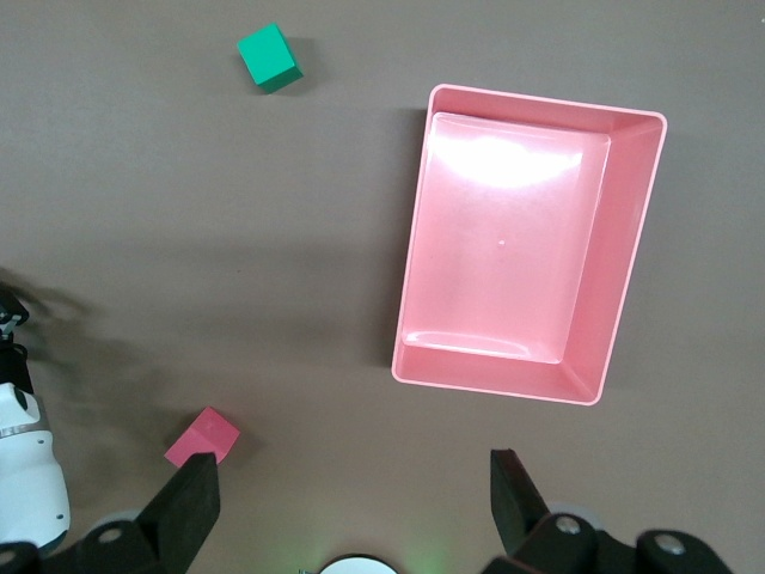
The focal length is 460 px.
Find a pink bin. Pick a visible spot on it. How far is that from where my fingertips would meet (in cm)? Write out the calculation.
Where the fingertips would meet: pixel (354, 457), depth ≈ 16.4 cm
Pink bin: pixel (525, 239), depth ≈ 58.9 cm
Forward = object depth - fingertip depth = 58.9 - 16.4 = 42.5 cm
Right of the fingertips ≈ 18.9 cm
Down from the fingertips ≈ -12.2 cm
Total distance = √(forward² + right² + down²) = √(42.5² + 18.9² + (-12.2)²) = 48.1 cm
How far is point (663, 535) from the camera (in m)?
0.10
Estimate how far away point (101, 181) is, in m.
0.59
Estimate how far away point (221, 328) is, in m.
0.63
